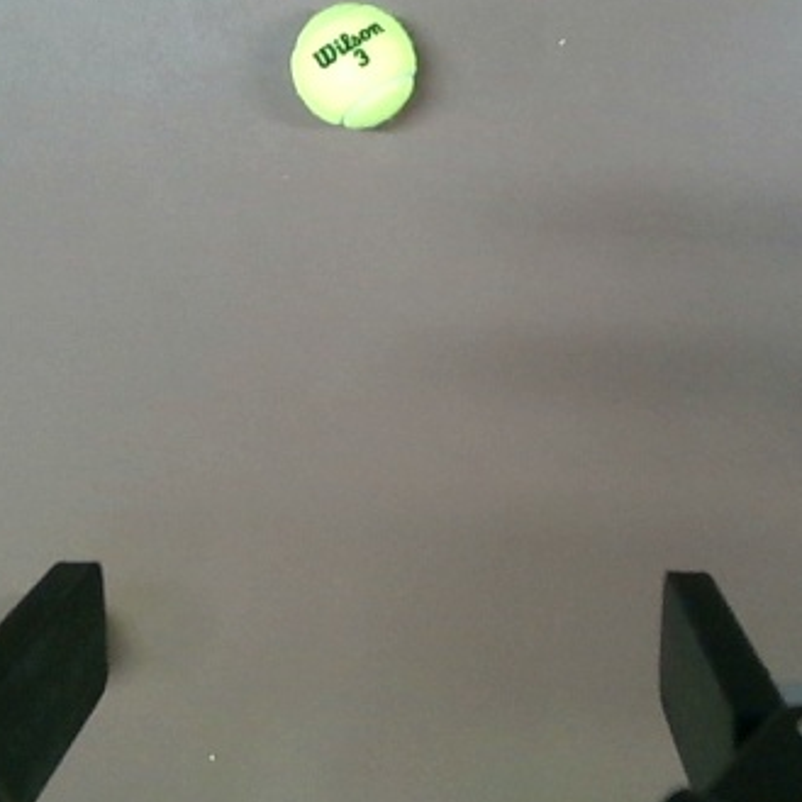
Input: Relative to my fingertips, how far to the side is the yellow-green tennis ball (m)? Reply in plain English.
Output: 0.039 m to the left.
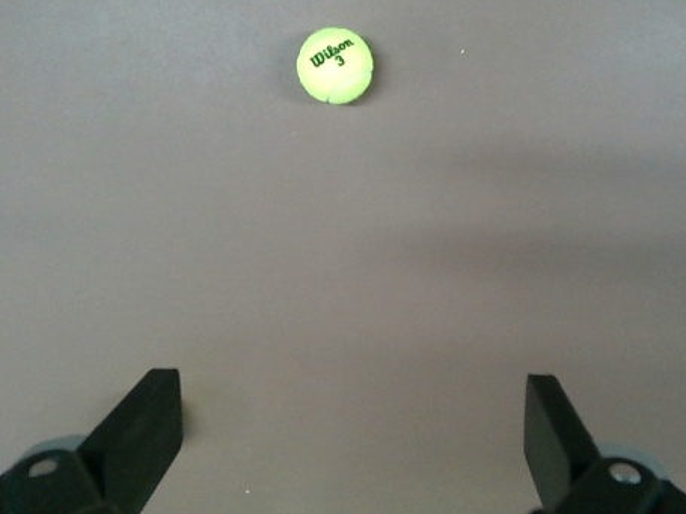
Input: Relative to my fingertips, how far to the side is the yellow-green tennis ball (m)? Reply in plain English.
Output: 0.040 m to the left.
